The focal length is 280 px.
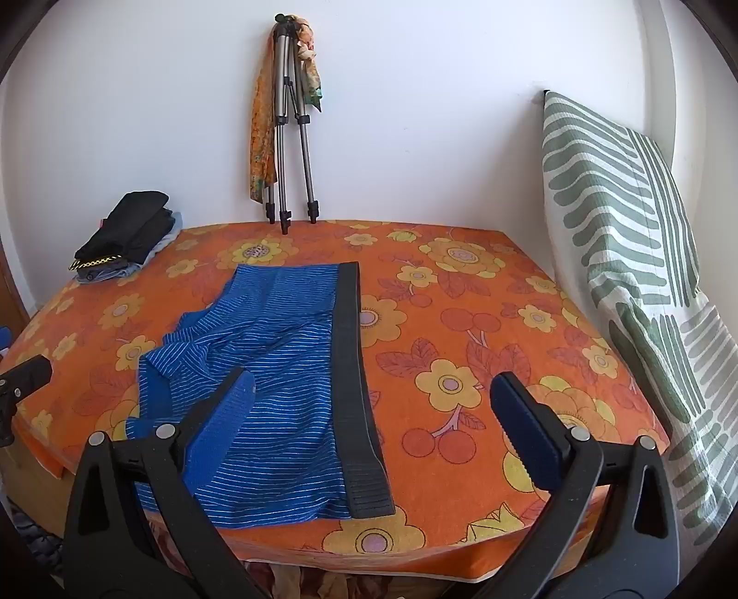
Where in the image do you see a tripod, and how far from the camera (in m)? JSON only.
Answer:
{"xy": [281, 120], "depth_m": 0.476}

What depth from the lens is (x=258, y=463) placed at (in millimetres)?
179

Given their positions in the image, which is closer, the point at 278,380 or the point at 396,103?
the point at 278,380

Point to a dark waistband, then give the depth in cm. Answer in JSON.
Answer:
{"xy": [353, 369], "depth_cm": 28.4}

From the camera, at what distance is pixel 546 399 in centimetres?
25.2

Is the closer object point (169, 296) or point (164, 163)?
point (169, 296)

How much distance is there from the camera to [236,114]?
52.4 cm

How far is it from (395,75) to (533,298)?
0.547 metres

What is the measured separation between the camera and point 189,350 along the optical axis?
0.267 m

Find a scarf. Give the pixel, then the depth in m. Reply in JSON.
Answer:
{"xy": [261, 138], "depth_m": 0.534}

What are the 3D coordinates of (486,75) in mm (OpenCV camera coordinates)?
(275, -511, 487)

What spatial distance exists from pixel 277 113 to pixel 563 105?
0.660 m

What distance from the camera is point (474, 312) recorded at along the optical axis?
385 mm

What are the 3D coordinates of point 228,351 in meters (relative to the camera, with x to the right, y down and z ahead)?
(-0.159, 0.068, 0.285)

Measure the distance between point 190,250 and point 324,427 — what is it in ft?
1.721

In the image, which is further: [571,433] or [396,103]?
[396,103]

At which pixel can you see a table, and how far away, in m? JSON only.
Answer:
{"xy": [508, 323], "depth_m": 0.368}

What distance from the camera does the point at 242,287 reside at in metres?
0.405

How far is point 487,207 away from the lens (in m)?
0.674

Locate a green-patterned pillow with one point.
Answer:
(623, 221)

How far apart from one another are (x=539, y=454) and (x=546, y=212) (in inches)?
23.43

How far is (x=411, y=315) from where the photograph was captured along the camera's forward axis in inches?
14.76
